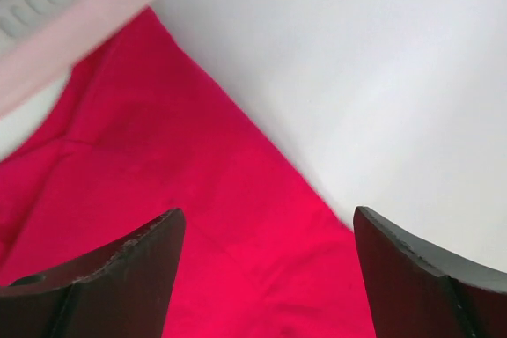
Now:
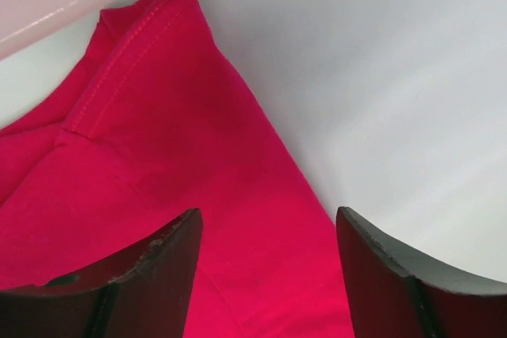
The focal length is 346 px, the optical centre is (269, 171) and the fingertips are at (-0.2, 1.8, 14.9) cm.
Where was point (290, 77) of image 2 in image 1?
[241, 64]
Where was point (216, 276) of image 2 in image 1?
[218, 236]
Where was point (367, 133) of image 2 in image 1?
[308, 97]
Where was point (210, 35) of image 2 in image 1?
[174, 42]
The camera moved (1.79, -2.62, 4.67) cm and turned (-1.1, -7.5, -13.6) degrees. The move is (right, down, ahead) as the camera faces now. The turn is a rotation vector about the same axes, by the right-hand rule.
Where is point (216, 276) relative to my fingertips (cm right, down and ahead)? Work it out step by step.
In image 1: (218, 236)
Lens distortion: small
Corrected for the turn = (218, 236) rotated by (1.1, 7.5, 13.6) degrees = (251, 220)
Disparity in y = 220 − 276 = -56 px
Pixels from centre = 220 − 171 = 49 px
Depth = (focal length × move down − pixels from centre × move ahead) ÷ disparity = (346 × (-2.62) − 49 × 4.67) ÷ (-56) = (-906.52 − 228.83) ÷ (-56) = -1135.35 ÷ (-56) = 20.3 cm
Right of the camera = (x − centre x) × depth ÷ focal length = (216 − 269) × 20.3 ÷ 346 = -3.1 cm
Down from the camera = (y − centre y) × depth ÷ focal length = (276 − 171) × 20.3 ÷ 346 = 6.2 cm
From the fingertips = (right, down, depth) − fingertips = (-3.1, 6.2, 20.3) − (-0.2, 1.8, 14.9) = (-2.9, 4.4, 5.4) cm
Would the fingertips close on that exact spot? no
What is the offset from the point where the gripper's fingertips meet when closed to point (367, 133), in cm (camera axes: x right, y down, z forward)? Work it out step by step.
In image 1: (308, 97)
Lens distortion: small
Corrected for the turn = (308, 97) rotated by (1.1, 7.5, 13.6) degrees = (372, 105)
Disparity in y = 105 − 133 = -28 px
Pixels from centre = 105 − 171 = -66 px
Depth = (focal length × move down − pixels from centre × move ahead) ÷ disparity = (346 × (-2.62) − (-66) × 4.67) ÷ (-28) = (-906.52 − (-308.22)) ÷ (-28) = -598.3 ÷ (-28) = 21.4 cm
Right of the camera = (x − centre x) × depth ÷ focal length = (367 − 269) × 21.4 ÷ 346 = 6.1 cm
Down from the camera = (y − centre y) × depth ÷ focal length = (133 − 171) × 21.4 ÷ 346 = -2.4 cm
From the fingertips = (right, down, depth) − fingertips = (6.1, -2.4, 21.4) − (-0.2, 1.8, 14.9) = (6.3, -4.2, 6.5) cm
Would the fingertips close on that exact spot? no
